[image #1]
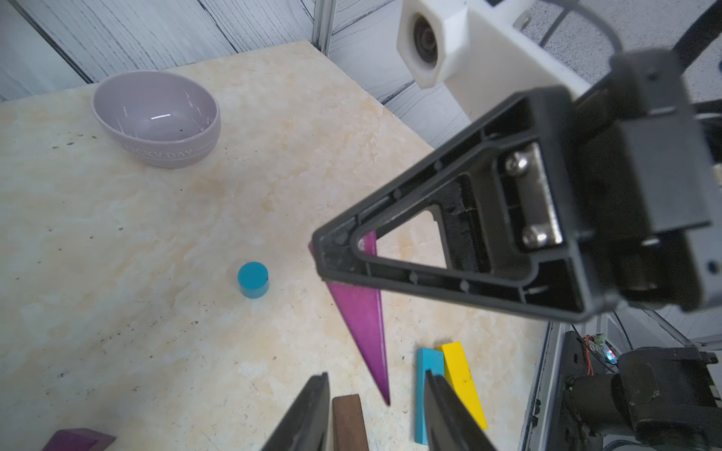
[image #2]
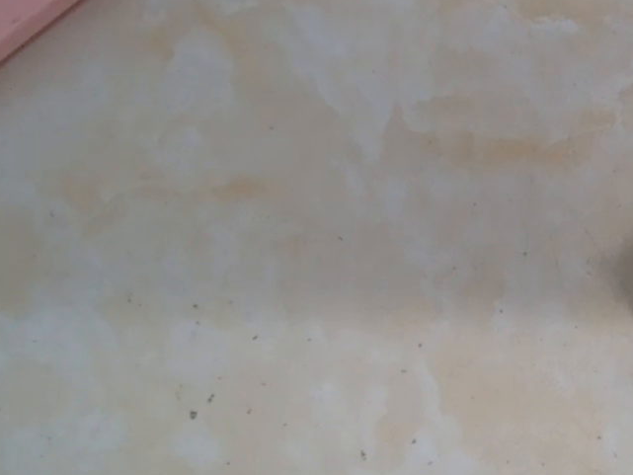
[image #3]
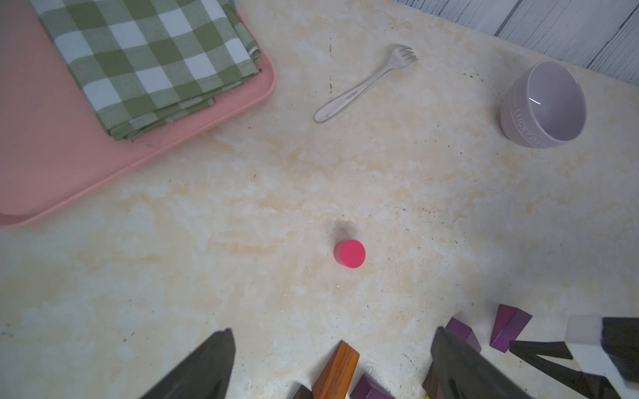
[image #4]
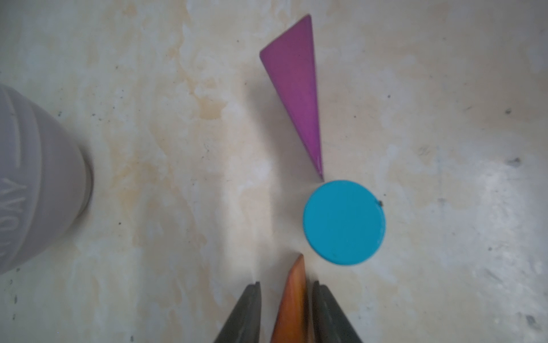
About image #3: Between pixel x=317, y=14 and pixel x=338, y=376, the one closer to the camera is pixel x=338, y=376.
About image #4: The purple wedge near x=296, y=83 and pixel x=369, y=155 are 47 mm apart.
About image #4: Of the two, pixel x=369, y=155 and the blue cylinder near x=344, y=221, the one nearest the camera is the blue cylinder near x=344, y=221.
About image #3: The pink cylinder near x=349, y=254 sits 248 mm from the camera.
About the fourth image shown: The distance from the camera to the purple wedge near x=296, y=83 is 78 mm.
